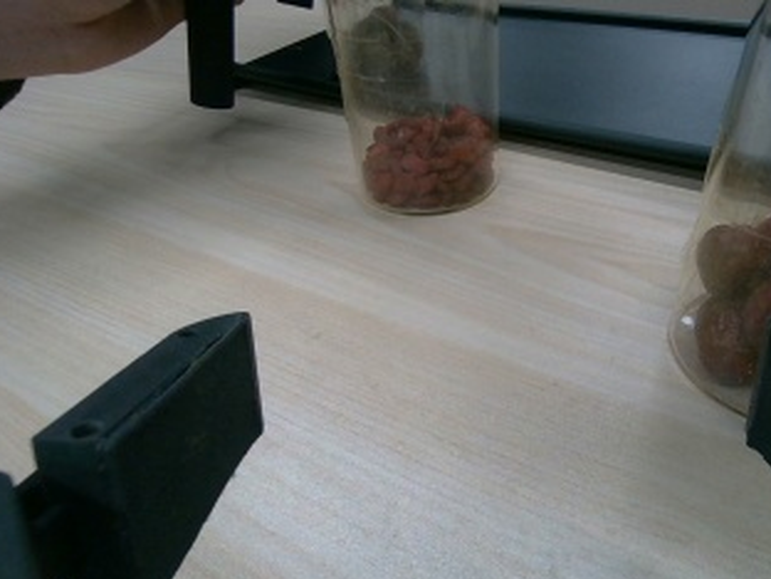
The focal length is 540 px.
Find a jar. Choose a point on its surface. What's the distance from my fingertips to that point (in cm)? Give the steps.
Where the fingertips would meet: at (494, 328), depth ≈ 11.2 cm
Jar: at (418, 48), depth ≈ 19.4 cm
Ahead = object depth − fingertip depth = 19.4 − 11.2 = 8.2 cm
Right of the fingertips ≈ -2.1 cm
Down from the fingertips ≈ -9.7 cm
Straight-line distance = √(ahead² + right² + down²) = √(8.2² + (-2.1)² + (-9.7)²) = 12.9 cm
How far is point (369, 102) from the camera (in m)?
0.211
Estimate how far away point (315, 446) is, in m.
0.149
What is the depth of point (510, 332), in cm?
17.8
